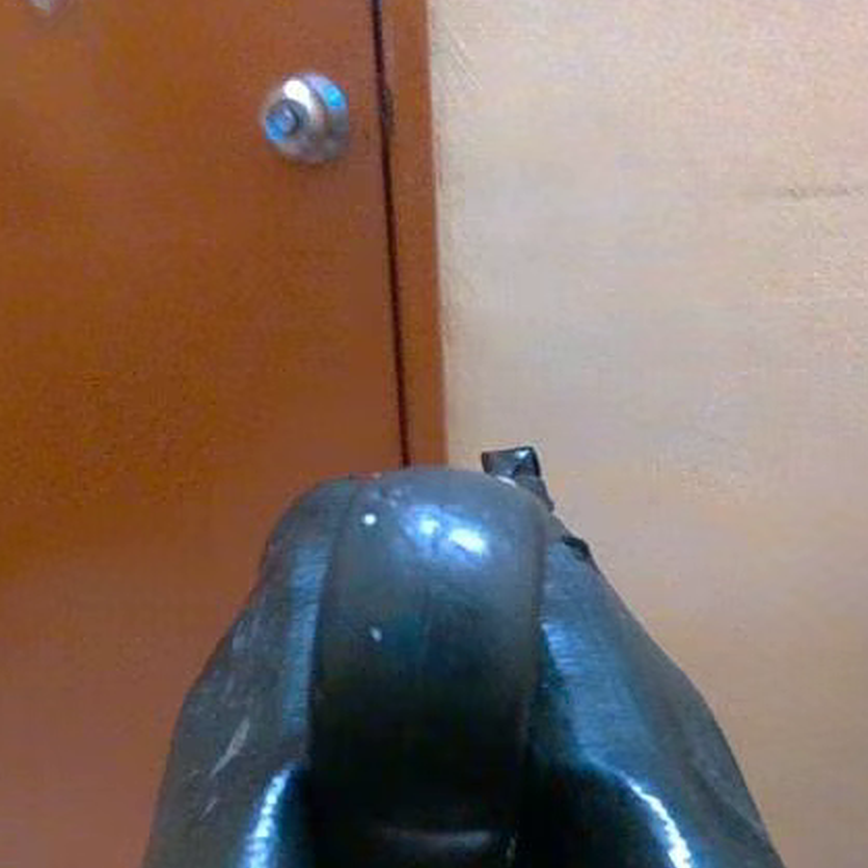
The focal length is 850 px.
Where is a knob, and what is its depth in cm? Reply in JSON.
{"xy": [304, 117], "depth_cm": 59.5}
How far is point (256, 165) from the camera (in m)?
0.637
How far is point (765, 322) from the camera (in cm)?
59.0
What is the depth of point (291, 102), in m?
0.591
